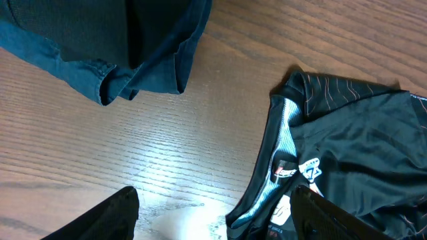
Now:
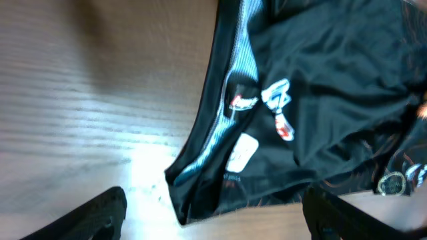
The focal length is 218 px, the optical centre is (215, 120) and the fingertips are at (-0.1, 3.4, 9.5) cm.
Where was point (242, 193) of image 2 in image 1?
out of view
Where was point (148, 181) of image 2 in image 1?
[213, 221]
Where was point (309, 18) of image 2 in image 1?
[332, 117]
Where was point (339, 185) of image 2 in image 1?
out of view
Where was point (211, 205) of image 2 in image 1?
out of view
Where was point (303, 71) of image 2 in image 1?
[333, 151]
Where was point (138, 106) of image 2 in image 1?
[214, 168]
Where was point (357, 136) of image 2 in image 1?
[395, 210]
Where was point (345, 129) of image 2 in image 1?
[377, 201]
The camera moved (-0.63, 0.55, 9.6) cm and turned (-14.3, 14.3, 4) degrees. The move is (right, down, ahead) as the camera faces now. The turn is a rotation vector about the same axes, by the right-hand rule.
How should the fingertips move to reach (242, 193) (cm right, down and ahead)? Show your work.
In image 1: out of view, so can't triangulate
Depth ~ 21.3 cm
Right of the camera = (x - centre x) * depth / focal length = (242 - 215) * 21.3 / 218 = 2.6 cm
Down from the camera = (y - centre y) * depth / focal length = (193 - 120) * 21.3 / 218 = 7.1 cm
From the fingertips = (right, down, depth) - fingertips = (2.6, 7.1, 21.3) - (-0.1, 3.4, 9.5) = (2.7, 3.7, 11.8) cm
Is that point where the fingertips would close? no
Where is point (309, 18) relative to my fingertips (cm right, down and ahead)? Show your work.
In image 1: (332, 117)
Lens distortion: small
Corrected for the turn = (332, 117) rotated by (14.3, -14.3, -4) degrees = (270, 58)
Parallax in y = 58 - 18 = 40 px
Pixels from centre = 58 - 120 = -62 px
Depth = (focal length * move down - pixels from centre * move ahead) / parallax = (218 * 0.55 - (-62) * 9.6) / 40 = (119.9 - (-595.2)) / 40 = 715.1 / 40 = 17.9 cm
Right of the camera ~ 7.9 cm
Down from the camera ~ -8.5 cm
From the fingertips = (right, down, depth) - fingertips = (7.9, -8.5, 17.9) - (-0.1, 3.4, 9.5) = (8.0, -11.9, 8.4) cm
Is that point where the fingertips would close? no
